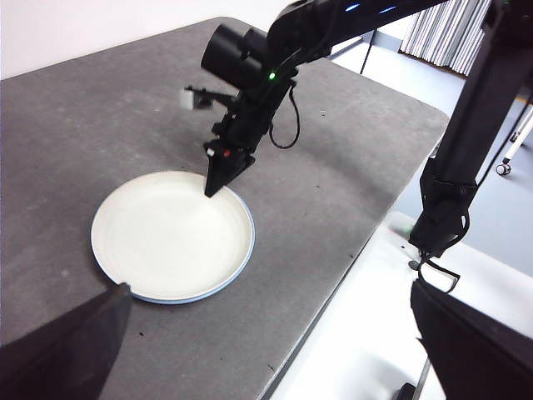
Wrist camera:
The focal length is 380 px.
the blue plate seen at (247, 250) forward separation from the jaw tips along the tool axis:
15.0 inches.
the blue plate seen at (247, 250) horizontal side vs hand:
Left.
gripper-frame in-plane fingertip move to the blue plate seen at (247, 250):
Left 1.5 inches and down 7.4 inches.
